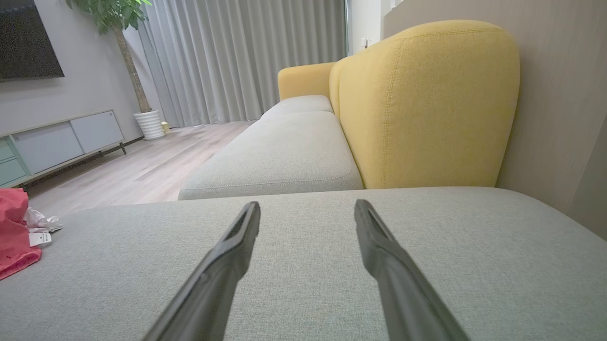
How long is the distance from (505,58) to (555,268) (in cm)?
42.1

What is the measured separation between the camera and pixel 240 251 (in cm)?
8.3

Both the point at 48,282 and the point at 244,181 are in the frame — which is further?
the point at 244,181

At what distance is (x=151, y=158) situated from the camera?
7.647 ft

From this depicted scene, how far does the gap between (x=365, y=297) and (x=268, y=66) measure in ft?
12.570

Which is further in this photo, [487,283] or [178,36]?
[178,36]

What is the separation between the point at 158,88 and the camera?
3.712 m

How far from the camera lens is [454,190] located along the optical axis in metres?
0.465

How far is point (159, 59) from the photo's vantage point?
11.542 ft

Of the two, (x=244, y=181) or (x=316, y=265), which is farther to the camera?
(x=244, y=181)

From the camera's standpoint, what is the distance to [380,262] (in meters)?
0.080

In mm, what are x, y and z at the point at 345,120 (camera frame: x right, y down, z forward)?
(208, -342, 1145)

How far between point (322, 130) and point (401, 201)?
0.681 metres

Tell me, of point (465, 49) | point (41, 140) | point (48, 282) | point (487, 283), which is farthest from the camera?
point (41, 140)

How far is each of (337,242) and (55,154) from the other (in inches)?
105.81

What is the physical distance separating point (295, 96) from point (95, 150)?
2148 millimetres

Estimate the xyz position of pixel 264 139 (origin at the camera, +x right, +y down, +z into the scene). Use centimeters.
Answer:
(-15.9, -20.1, 94.3)

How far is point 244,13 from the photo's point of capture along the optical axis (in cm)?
319.5

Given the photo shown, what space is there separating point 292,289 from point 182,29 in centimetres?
429.3

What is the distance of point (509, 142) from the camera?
536 millimetres

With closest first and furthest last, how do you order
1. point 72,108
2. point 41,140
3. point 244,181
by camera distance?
point 244,181, point 41,140, point 72,108

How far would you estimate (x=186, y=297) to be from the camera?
0.208 feet

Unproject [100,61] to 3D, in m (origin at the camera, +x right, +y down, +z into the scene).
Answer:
(-2.447, -1.541, 2.695)
